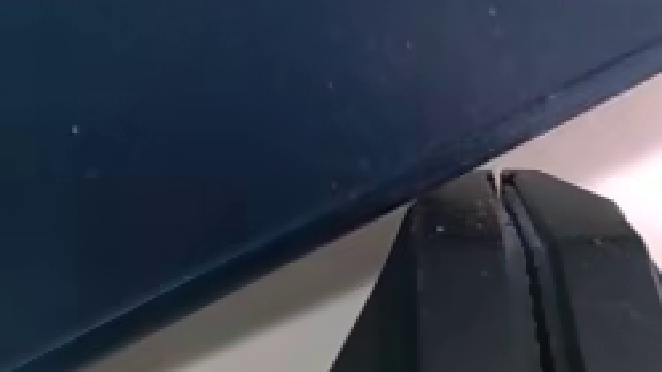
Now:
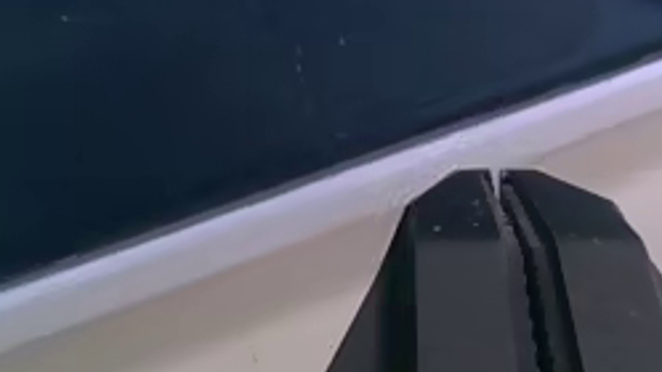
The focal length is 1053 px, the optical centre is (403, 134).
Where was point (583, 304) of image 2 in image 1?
on the gripper
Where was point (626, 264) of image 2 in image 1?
on the gripper
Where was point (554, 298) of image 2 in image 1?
on the gripper
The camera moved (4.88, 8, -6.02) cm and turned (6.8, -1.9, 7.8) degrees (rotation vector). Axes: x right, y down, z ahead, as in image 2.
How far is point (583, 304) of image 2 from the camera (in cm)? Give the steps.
In image 1: it moves with the camera, so can't triangulate
Depth by eye ≈ 7.1 cm
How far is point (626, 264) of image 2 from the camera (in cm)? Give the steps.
In image 1: it moves with the camera, so can't triangulate
Depth by eye ≈ 7.5 cm
